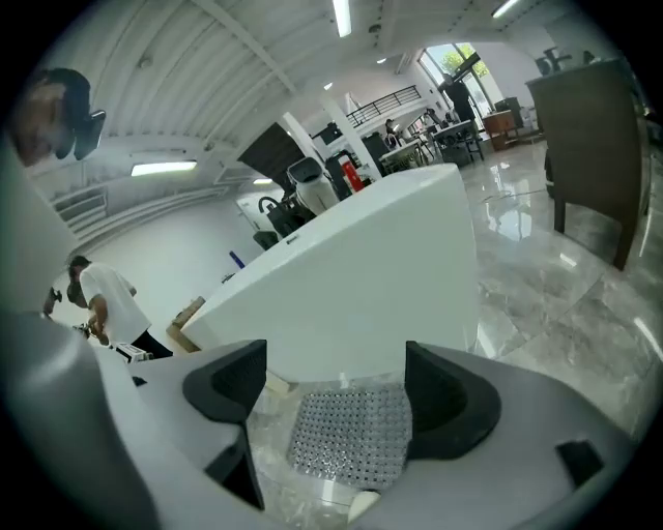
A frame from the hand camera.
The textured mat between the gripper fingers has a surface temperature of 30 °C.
Camera-to-spot at pixel <451, 178> range? Measure in centimetres. Number only. 21.6
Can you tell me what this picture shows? A gripper's two dark-tipped fingers are in front of a large white tub-like object on a shiny tiled floor, in a big bright room with people and furniture in the background.
Would you say the spot at pixel <214, 291> is behind the tub wall located at <362, 280>, depth-wise, from the camera's view? Yes or no? Yes
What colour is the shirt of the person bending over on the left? White
What's the distance from my viewpoint to the spot at pixel <291, 407>? Measure in centimetres. Number only. 57.9
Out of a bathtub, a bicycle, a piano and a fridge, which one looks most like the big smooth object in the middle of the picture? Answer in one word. Bathtub
For this image, determine the depth of the spot at pixel <286, 291>. Measure in centimetres. Number only. 37.0
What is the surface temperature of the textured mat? 30 °C
